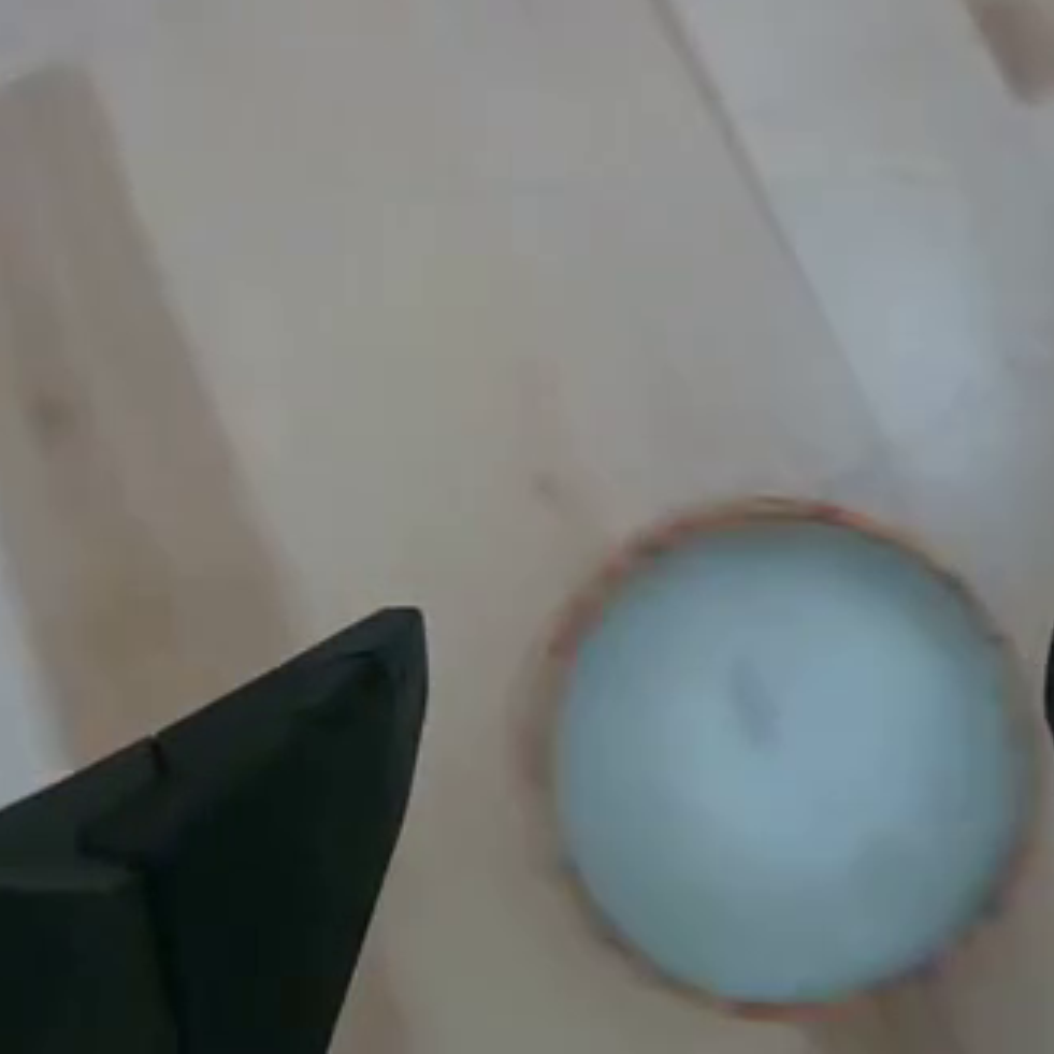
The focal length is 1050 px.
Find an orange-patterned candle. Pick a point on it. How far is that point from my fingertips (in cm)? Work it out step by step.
Where the fingertips would meet: pixel (744, 658), depth ≈ 10.9 cm
Orange-patterned candle: pixel (788, 749), depth ≈ 13.1 cm
Forward = object depth - fingertip depth = 13.1 - 10.9 = 2.2 cm
Right of the fingertips ≈ 0.8 cm
Down from the fingertips ≈ 1.5 cm
Total distance = √(forward² + right² + down²) = √(2.2² + 0.8² + 1.5²) = 2.8 cm
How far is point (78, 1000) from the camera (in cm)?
5.2
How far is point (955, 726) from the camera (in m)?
0.12
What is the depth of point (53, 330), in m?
0.17
